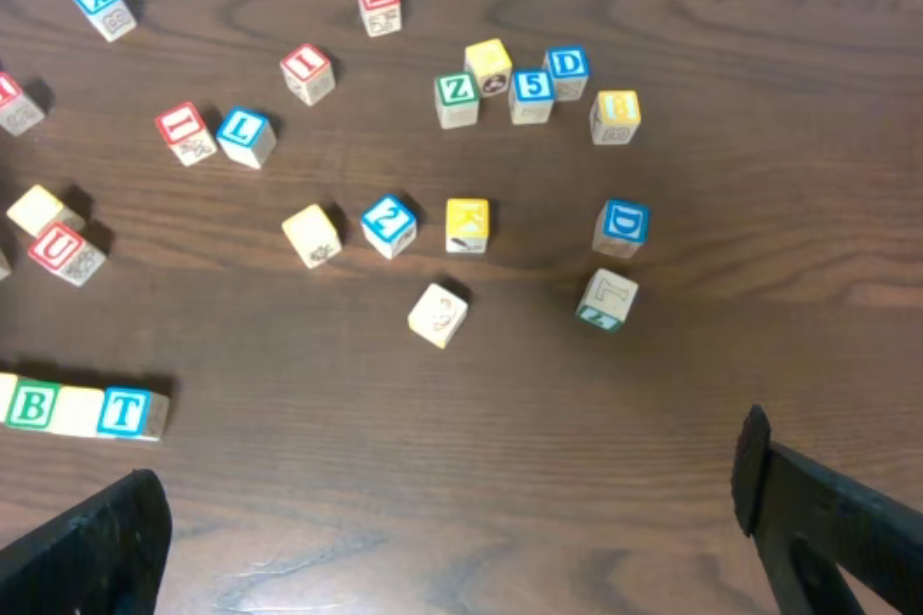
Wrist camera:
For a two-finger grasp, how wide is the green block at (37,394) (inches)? That'd be about 1.1 inches.
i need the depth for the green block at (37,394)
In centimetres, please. It's about 36.7 centimetres away.
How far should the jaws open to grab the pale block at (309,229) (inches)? 1.2 inches, roughly.
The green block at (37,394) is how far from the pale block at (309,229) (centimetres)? ~20.8 centimetres
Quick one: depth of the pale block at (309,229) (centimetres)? I'd estimate 40.5 centimetres.
